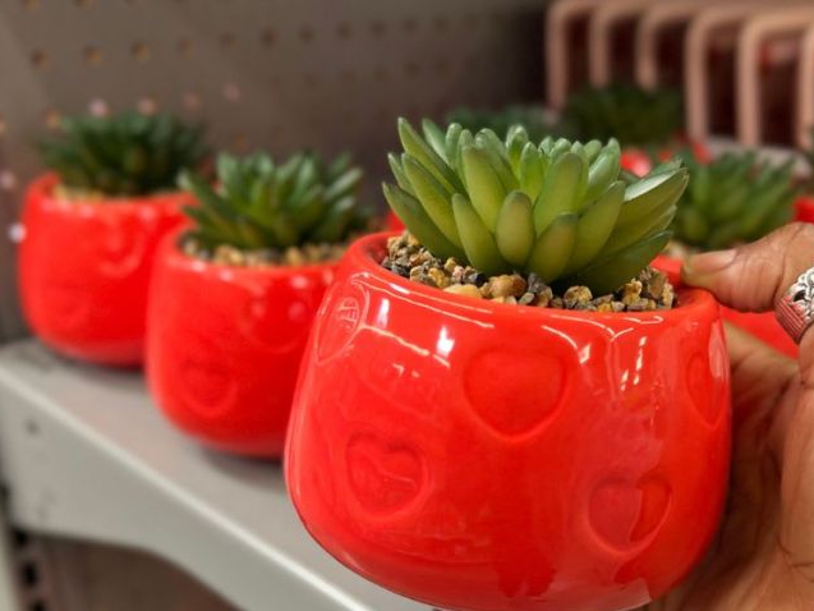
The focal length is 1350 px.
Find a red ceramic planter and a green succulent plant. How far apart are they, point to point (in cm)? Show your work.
Red ceramic planter: at (510, 445), depth: about 29.1 cm
Green succulent plant: at (533, 203), depth: about 30.0 cm
Offset across the image: about 5.4 cm
Depth offset = 30.0 - 29.1 = 0.9 cm
Distance = sqrt(offset across the image^2 + depth offset^2) = sqrt(5.4^2 + 0.9^2) = 5.5 cm
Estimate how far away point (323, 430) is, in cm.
30.8
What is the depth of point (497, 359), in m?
0.29
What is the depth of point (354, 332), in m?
0.30
